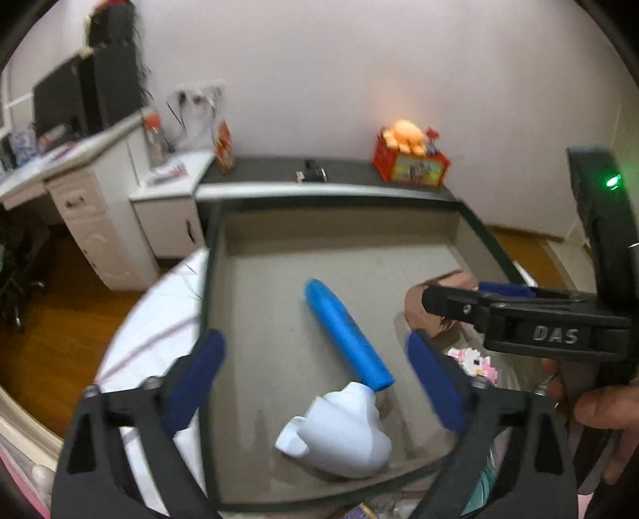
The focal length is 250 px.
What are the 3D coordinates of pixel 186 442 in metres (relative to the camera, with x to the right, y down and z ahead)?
(-0.087, 0.123, 0.119)

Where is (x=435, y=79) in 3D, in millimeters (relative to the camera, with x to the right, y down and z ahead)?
(598, -898, 842)

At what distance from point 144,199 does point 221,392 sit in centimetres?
95.3

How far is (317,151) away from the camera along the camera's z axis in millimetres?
1129

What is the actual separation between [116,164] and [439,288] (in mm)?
1039

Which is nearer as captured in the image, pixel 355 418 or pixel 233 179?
pixel 355 418

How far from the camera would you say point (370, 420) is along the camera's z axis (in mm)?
113

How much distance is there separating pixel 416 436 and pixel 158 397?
0.17m

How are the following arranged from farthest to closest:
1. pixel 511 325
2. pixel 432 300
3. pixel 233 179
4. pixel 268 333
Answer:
pixel 233 179
pixel 268 333
pixel 432 300
pixel 511 325

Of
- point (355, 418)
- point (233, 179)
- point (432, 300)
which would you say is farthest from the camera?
point (233, 179)

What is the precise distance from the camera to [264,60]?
771mm

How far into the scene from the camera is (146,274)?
955mm

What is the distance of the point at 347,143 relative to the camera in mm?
1107

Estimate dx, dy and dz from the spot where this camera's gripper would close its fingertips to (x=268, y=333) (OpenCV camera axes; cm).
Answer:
(-3.5, 2.0, 5.5)

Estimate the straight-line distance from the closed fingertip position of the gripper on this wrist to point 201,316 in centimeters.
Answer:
6.6

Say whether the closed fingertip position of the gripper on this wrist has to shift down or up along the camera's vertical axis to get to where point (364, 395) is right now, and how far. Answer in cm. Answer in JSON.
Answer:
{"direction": "down", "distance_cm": 4.3}

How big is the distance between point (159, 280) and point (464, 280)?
1.26 meters

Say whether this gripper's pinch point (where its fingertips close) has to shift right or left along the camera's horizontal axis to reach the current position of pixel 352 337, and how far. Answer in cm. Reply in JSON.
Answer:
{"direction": "right", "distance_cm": 2.7}

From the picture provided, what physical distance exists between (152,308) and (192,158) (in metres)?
1.04

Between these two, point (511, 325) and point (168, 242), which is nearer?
point (511, 325)

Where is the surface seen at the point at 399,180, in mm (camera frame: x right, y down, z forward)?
(398, -383, 1048)

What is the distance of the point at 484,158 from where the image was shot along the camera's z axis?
116.2 centimetres

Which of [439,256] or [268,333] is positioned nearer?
[268,333]

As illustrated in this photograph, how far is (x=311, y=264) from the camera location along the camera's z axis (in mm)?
238

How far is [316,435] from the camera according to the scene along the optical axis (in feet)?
0.31

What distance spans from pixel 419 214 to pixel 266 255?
0.582 feet

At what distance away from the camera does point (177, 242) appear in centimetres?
98.2
